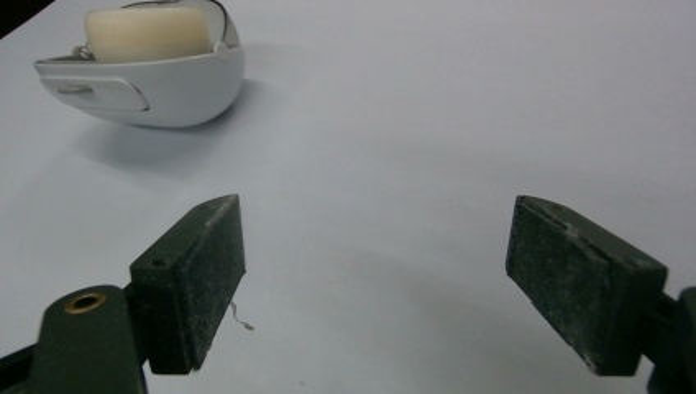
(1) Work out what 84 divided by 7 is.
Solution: 84 divided by 7 is 12.
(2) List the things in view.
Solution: A white rounded container holding a cream-coloured piece, a pale surface, dark gripper fingers, a small thread.
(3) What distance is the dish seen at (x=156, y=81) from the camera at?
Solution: approx. 18.5 cm
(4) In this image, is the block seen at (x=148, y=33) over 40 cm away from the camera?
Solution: nope
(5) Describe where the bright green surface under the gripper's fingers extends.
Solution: The surface is white, not green, and fills most of the view.
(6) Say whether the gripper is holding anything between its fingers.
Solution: No, the space between them is empty.
